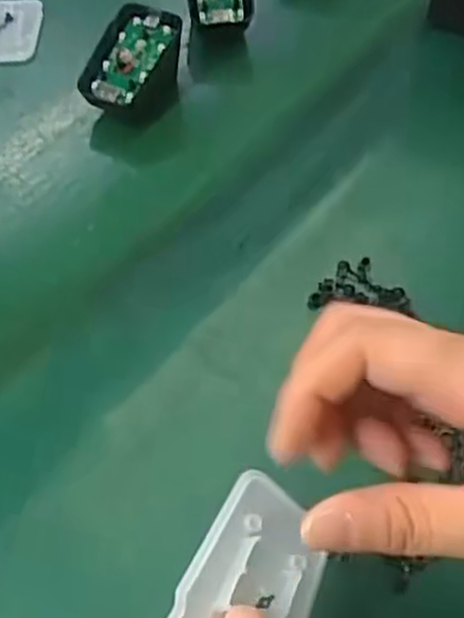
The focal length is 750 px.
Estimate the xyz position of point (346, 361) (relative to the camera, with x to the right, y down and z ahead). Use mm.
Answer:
(32, 16, 215)

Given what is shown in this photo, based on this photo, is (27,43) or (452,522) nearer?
(452,522)

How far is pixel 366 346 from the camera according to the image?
0.700 feet

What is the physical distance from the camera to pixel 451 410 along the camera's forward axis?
0.693 feet

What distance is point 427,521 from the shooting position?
0.206m

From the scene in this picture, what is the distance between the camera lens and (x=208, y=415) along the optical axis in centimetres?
35.2

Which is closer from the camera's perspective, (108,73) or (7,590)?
(7,590)

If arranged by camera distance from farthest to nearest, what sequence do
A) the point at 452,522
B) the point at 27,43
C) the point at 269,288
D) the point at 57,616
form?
the point at 27,43 → the point at 269,288 → the point at 57,616 → the point at 452,522

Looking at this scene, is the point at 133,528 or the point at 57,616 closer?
the point at 57,616

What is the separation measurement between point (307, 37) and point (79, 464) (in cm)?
33.2

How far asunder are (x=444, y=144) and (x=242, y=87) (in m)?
0.135

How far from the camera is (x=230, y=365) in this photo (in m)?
0.358

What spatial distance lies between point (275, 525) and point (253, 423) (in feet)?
0.393

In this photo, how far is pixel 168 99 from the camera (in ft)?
1.580

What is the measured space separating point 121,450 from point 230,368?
65mm

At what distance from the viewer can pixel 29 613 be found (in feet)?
0.954

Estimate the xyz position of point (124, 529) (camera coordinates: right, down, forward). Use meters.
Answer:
(-0.047, 0.098, 0.322)

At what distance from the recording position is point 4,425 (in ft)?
1.134

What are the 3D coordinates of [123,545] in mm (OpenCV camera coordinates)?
(-47, 103, 316)

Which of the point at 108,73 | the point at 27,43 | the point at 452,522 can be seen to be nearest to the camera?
the point at 452,522

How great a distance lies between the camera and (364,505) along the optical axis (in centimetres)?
20.9

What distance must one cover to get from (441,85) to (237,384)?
25.8cm

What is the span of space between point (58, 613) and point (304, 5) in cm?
42.5
